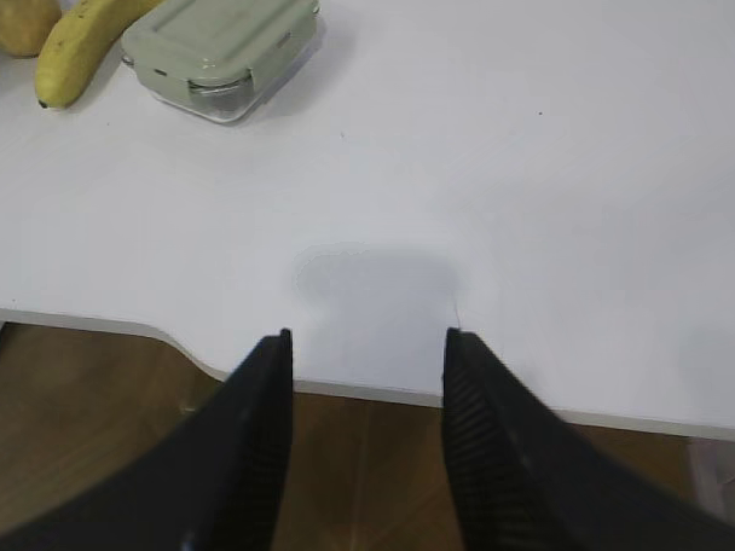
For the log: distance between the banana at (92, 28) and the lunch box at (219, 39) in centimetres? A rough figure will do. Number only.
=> 13
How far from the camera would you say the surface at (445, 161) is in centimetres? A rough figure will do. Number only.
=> 43
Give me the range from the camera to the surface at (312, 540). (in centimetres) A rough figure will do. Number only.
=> 107
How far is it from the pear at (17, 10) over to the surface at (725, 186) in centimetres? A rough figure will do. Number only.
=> 54
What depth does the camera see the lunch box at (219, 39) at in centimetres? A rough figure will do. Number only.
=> 41
